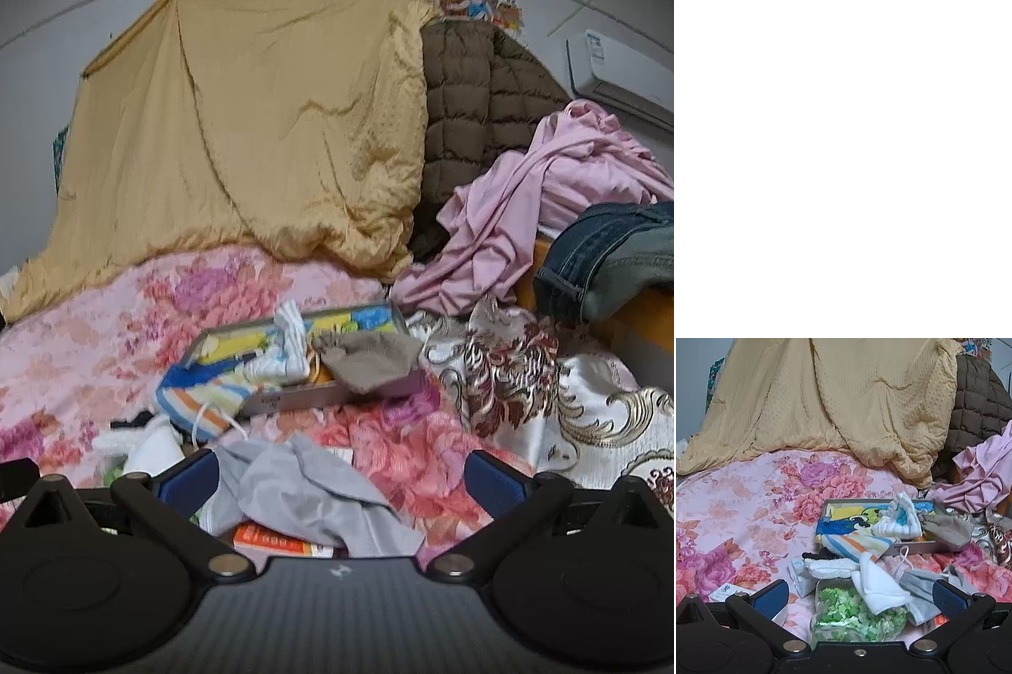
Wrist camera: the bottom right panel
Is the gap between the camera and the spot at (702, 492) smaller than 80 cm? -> Yes.
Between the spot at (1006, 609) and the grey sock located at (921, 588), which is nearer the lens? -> The spot at (1006, 609).
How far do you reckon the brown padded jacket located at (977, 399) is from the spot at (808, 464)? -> About 71.5 cm.
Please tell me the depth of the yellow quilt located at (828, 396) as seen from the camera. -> About 90.8 cm.
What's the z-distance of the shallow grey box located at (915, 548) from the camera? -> About 45.8 cm.
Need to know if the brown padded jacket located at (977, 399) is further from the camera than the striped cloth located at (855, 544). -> Yes.
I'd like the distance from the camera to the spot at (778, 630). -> About 6.5 cm.
